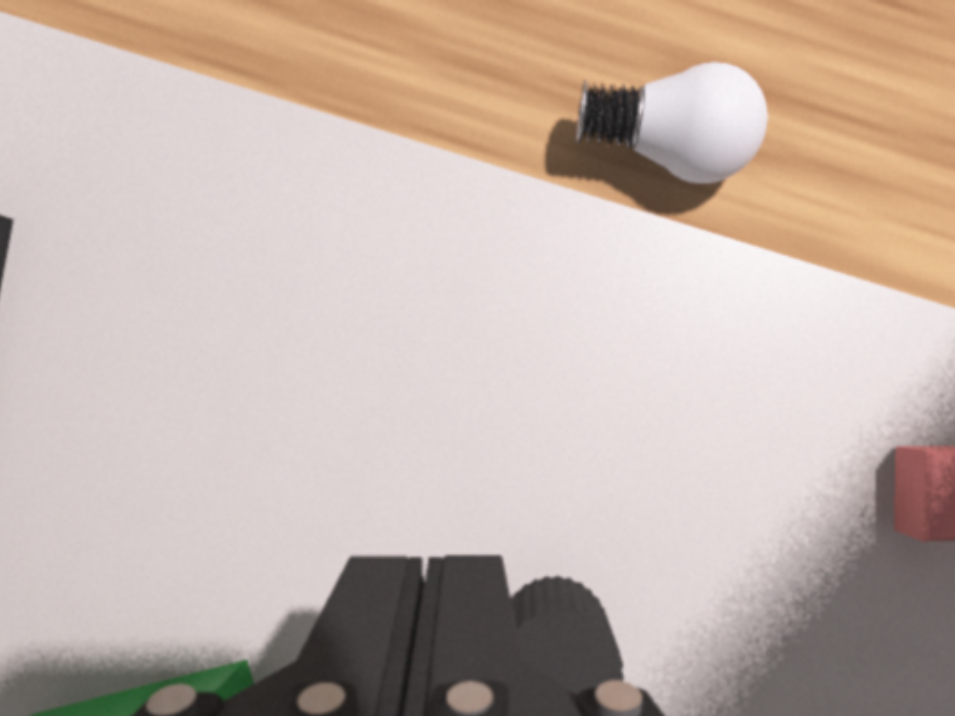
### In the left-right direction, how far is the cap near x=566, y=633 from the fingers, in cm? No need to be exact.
About 2 cm to the right, I think.

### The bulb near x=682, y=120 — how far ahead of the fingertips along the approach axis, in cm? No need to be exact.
6 cm more.

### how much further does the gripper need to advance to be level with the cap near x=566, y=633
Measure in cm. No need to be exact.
2 cm along the approach axis.

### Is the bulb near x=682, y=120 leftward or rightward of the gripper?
From what I can see, right.

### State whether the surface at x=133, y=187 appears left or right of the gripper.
For the surface at x=133, y=187, it's left.

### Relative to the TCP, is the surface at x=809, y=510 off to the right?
Yep.

